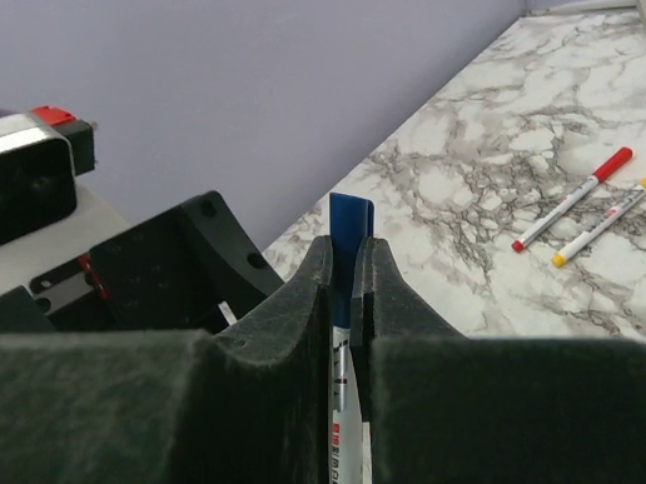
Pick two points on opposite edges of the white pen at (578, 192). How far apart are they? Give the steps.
Actual size ~ 14.3 cm
Edge pixels: (513, 248), (630, 149)
Size in pixels = sqrt((630 - 513)**2 + (248 - 149)**2) = 153 px
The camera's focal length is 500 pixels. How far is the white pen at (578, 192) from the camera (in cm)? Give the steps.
Distance from the camera = focal length * actual size / size in pixels = 500 * 14.3 / 153 = 46.7 cm
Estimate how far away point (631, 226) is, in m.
0.401
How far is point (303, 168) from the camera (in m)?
0.764
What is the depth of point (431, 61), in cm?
80.9
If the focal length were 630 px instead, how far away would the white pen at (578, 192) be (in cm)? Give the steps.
Distance from the camera = focal length * actual size / size in pixels = 630 * 14.3 / 153 = 58.9 cm
